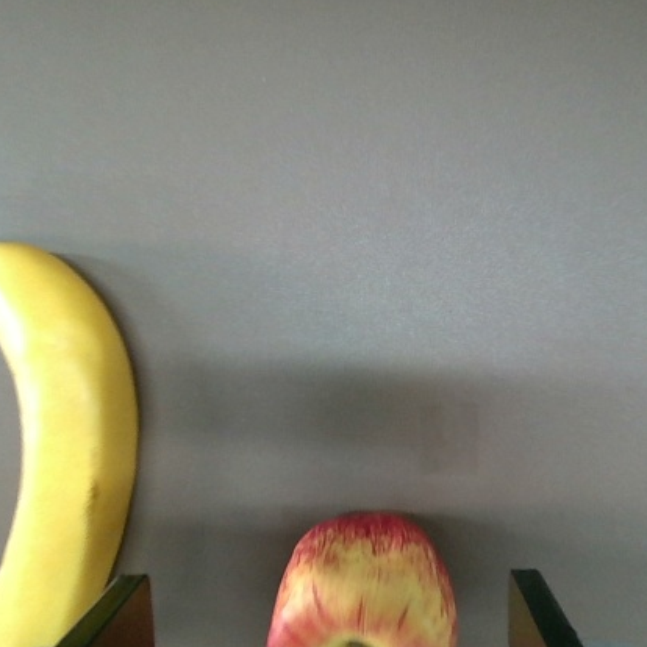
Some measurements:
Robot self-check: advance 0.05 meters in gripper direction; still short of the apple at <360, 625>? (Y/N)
N
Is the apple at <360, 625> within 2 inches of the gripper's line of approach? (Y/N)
Y
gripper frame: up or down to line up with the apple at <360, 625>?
down
